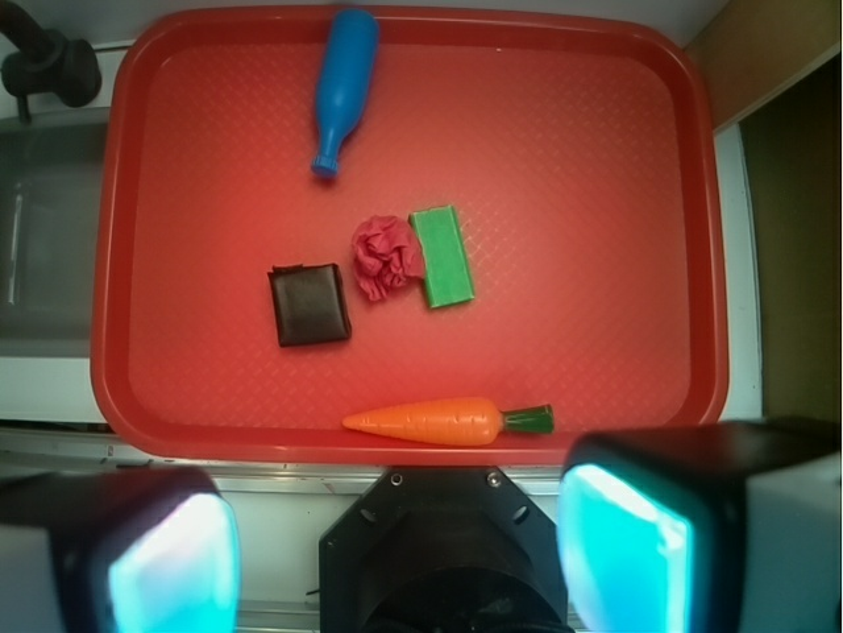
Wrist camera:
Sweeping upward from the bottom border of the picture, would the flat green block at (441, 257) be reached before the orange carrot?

no

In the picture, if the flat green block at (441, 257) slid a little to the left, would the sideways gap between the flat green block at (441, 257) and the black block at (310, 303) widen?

no

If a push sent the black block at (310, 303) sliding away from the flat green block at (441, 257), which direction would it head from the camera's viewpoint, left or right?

left

